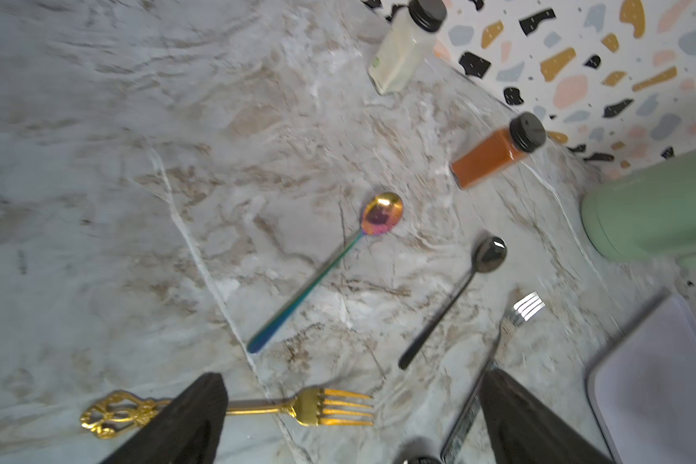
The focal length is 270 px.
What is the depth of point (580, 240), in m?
0.467
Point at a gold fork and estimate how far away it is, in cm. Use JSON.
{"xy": [122, 412], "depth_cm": 18.8}
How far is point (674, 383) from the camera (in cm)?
45.7
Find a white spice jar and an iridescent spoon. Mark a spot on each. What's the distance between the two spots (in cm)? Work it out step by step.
White spice jar: at (410, 41), depth ≈ 30.1 cm
Iridescent spoon: at (382, 212), depth ≈ 29.8 cm
Gap across the image ≈ 18.0 cm
Depth gap = 30.1 - 29.8 = 0.3 cm
Distance = √(gap across the image² + depth gap²) = √(18.0² + 0.3²) = 18.0 cm
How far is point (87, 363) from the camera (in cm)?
18.9
